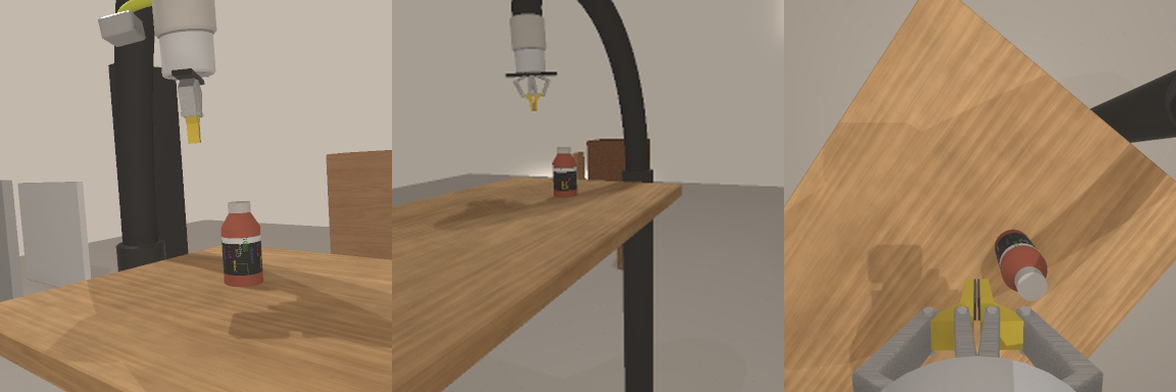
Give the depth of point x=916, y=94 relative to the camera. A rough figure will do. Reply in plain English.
Point x=916, y=94 appears at a camera distance of 30 centimetres.
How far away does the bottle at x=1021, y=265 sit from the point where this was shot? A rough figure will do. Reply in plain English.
The distance between the camera and the bottle at x=1021, y=265 comes out to 24 centimetres.
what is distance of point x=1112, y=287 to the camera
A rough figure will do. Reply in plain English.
The depth at point x=1112, y=287 is 35 centimetres.
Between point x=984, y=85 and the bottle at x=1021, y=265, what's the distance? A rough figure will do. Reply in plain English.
The segment joining point x=984, y=85 and the bottle at x=1021, y=265 has a length of 23 centimetres.
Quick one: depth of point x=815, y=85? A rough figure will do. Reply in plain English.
The camera sees point x=815, y=85 at a depth of 95 centimetres.
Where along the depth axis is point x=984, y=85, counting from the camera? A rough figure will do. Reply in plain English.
Point x=984, y=85 has a depth from the camera of 30 centimetres.
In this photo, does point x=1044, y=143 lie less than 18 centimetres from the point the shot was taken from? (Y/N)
N
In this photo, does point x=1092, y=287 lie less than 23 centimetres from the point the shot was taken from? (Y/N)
N
